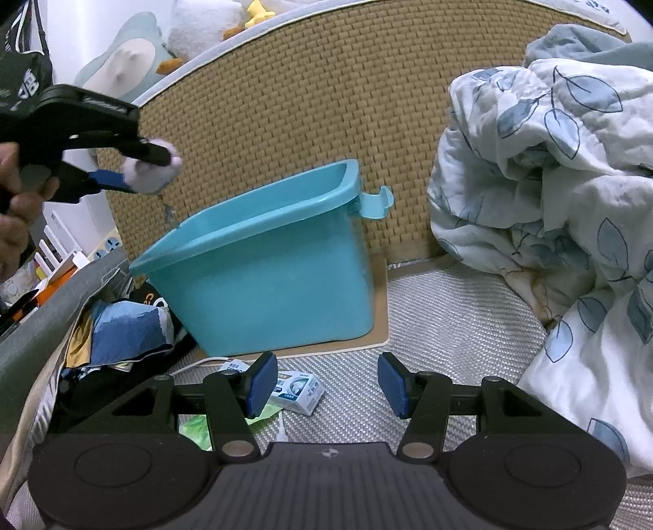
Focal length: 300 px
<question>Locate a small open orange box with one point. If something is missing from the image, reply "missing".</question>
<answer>missing</answer>
